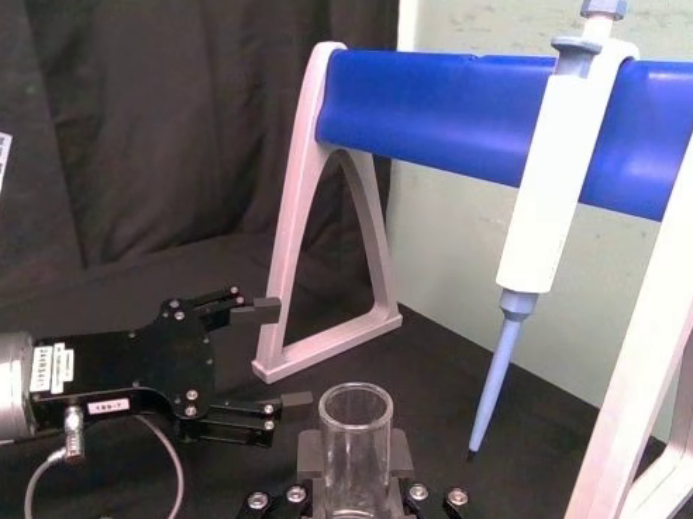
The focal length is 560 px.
closer to camera: point (x=288, y=221) or point (x=654, y=172)?
Answer: point (x=654, y=172)
How far does point (x=686, y=177) lie from the point of view of this shot? I need it in cm. Roughly is fine.
Answer: 24
Which is closer: point (x=162, y=298), point (x=610, y=199)?
Answer: point (x=610, y=199)
Has point (x=519, y=135) got more than 60 centimetres of space between it and the camera? Return a boolean.
Answer: False
How far off is point (x=290, y=249) from whoever took this picture? I need it in cm. Roughly is fine.
Answer: 46
Length of the straight line joining point (x=654, y=172) and point (x=519, y=135)? I need it in cm. Roughly is fine.
Answer: 7
